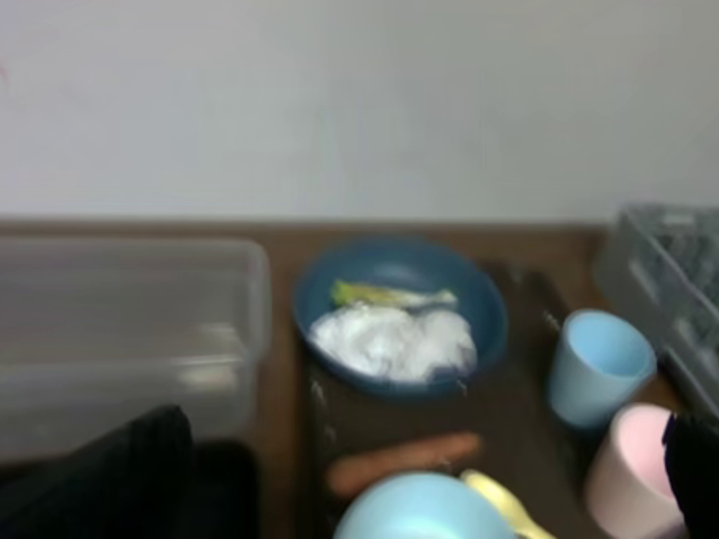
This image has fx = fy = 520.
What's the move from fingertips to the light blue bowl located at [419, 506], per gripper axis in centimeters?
left by 0.6 cm / down by 23.0 cm / forward by 16.3 cm
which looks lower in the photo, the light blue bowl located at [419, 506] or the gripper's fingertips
the light blue bowl located at [419, 506]
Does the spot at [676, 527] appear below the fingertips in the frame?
yes
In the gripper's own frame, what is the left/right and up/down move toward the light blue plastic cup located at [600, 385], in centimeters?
right by 14.1 cm / down by 21.1 cm
